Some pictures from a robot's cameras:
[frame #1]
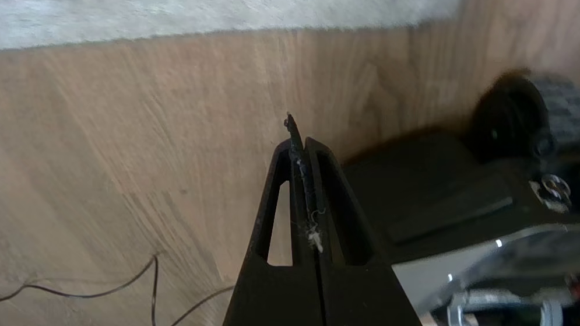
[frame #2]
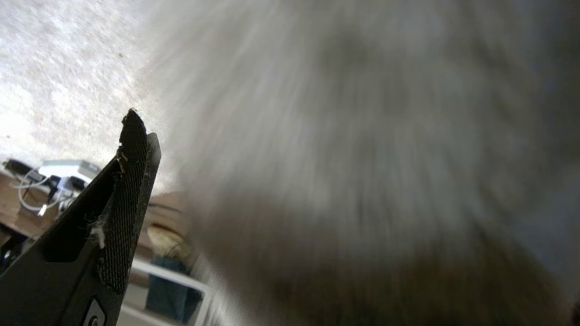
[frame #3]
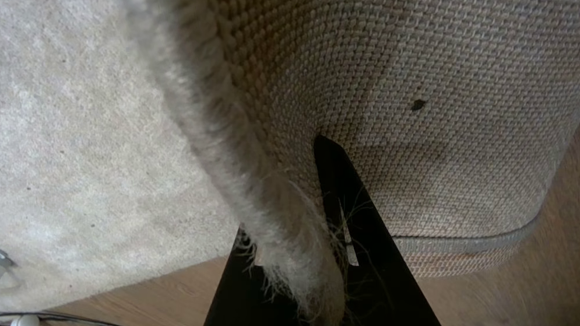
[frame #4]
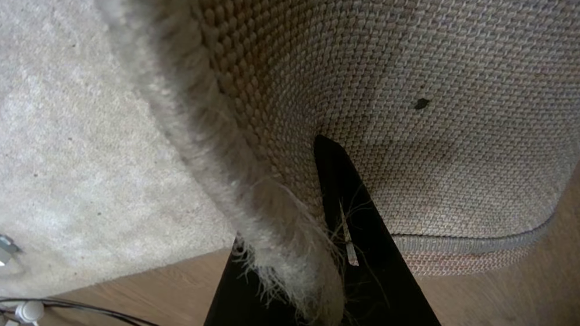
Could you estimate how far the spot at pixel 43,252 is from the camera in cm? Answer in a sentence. The picture puts the spot at pixel 43,252 at a depth of 56.4 centimetres.
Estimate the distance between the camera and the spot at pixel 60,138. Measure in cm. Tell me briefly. The spot at pixel 60,138 sits 36.3 centimetres from the camera.
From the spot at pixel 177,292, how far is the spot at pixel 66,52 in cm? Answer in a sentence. The distance of the spot at pixel 177,292 from the spot at pixel 66,52 is about 43.7 centimetres.
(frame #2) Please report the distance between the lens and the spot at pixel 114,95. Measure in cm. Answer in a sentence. Relative to the camera, the spot at pixel 114,95 sits at a depth of 46.4 centimetres.
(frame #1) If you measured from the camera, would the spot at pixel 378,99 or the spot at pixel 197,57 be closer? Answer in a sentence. Of the spot at pixel 378,99 and the spot at pixel 197,57, nearest the camera position is the spot at pixel 197,57.
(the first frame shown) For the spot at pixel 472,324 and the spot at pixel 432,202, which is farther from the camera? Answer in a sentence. Measured from the camera, the farther of the spot at pixel 472,324 and the spot at pixel 432,202 is the spot at pixel 472,324.
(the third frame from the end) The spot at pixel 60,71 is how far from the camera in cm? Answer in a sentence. The z-distance from the camera to the spot at pixel 60,71 is 44.2 centimetres.
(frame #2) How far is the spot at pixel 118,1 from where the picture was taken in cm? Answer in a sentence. From the lens, the spot at pixel 118,1 is about 30.4 centimetres away.
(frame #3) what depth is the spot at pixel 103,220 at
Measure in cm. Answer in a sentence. The range from the camera to the spot at pixel 103,220 is 44.9 centimetres.
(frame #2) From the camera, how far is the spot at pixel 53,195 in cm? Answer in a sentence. The z-distance from the camera to the spot at pixel 53,195 is 87.9 centimetres.
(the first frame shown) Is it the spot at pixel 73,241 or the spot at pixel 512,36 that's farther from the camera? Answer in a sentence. Comparing the spot at pixel 512,36 and the spot at pixel 73,241, the more distant object is the spot at pixel 73,241.
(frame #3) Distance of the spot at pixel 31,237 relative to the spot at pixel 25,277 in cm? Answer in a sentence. Between the spot at pixel 25,277 and the spot at pixel 31,237, the distance is 15.6 centimetres.
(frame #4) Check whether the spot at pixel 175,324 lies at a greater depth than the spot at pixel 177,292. Yep
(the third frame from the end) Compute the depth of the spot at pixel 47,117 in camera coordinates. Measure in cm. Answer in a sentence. The spot at pixel 47,117 lies at roughly 60.1 centimetres from the camera.
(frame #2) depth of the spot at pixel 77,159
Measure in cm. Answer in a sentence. The spot at pixel 77,159 is at a depth of 79.8 centimetres.
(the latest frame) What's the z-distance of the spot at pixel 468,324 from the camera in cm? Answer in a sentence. The spot at pixel 468,324 has a depth from the camera of 53.7 centimetres.
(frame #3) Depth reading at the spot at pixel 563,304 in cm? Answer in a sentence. The camera depth at the spot at pixel 563,304 is 47.2 centimetres.
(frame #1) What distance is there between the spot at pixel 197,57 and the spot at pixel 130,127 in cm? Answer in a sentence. The actual distance between the spot at pixel 197,57 and the spot at pixel 130,127 is close to 15.1 centimetres.
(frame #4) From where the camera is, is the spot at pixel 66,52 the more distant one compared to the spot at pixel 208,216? Nope
